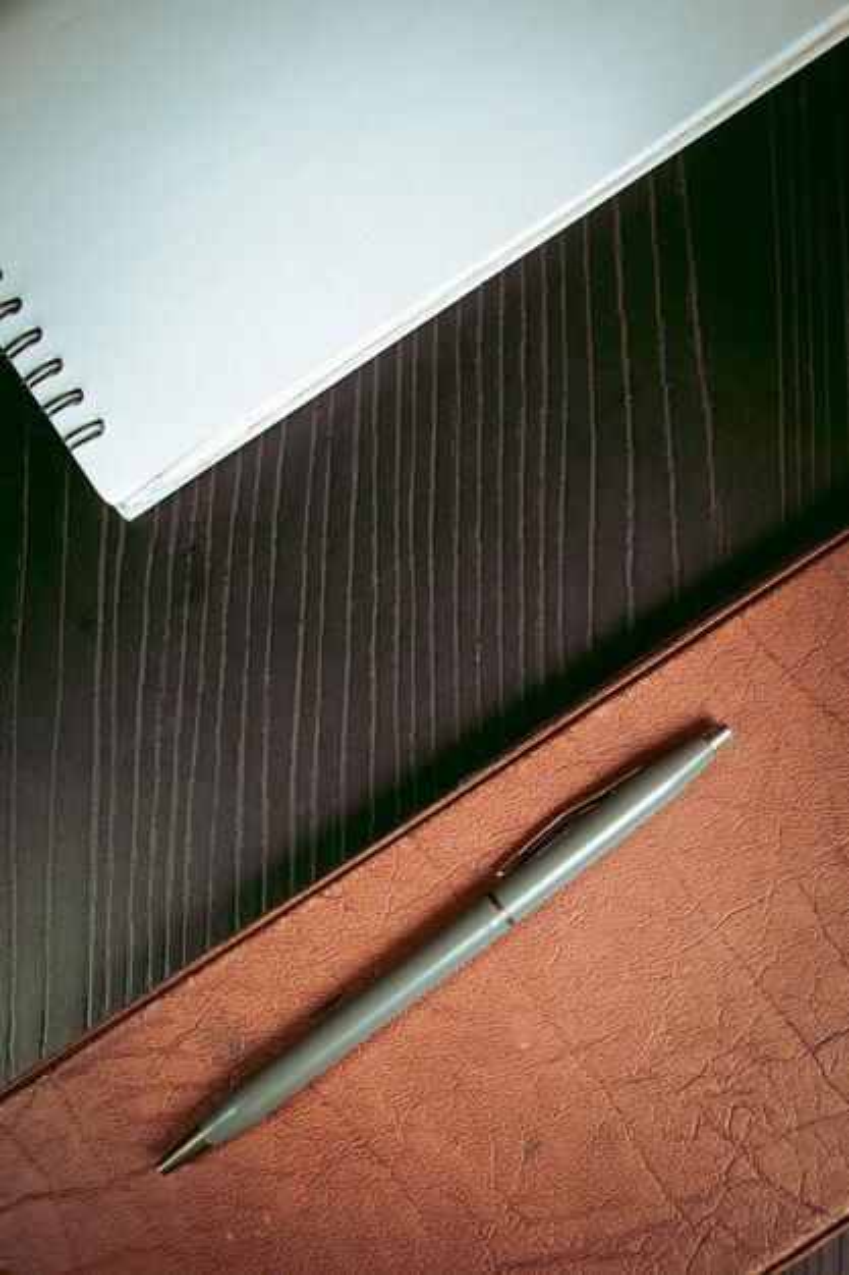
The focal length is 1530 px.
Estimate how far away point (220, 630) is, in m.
0.314
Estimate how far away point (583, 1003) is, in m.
0.290
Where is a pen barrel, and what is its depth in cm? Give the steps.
Pixel: (359, 1019)
Endpoints: (204, 1137), (497, 909)
Size in pixels = √((497 − 204)² + (1137 − 909)²) = 371 px
Real size ≈ 7.0 cm
Depth = focal length × real size ÷ size in pixels = 1530 × 7.0 ÷ 371 = 28.9 cm
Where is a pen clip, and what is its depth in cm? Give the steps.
Pixel: (560, 825)
Endpoints: (495, 874), (640, 766)
Size in pixels = √((640 − 495)² + (874 − 766)²) = 181 px
Real size ≈ 3.4 cm
Depth = focal length × real size ÷ size in pixels = 1530 × 3.4 ÷ 181 = 28.7 cm
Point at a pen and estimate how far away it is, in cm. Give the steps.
Pixel: (463, 933)
Endpoints: (161, 1170), (723, 726)
Size in pixels = √((723 − 161)² + (1170 − 726)²) = 716 px
Real size ≈ 13.5 cm
Depth = focal length × real size ÷ size in pixels = 1530 × 13.5 ÷ 716 = 28.8 cm
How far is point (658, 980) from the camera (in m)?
0.290
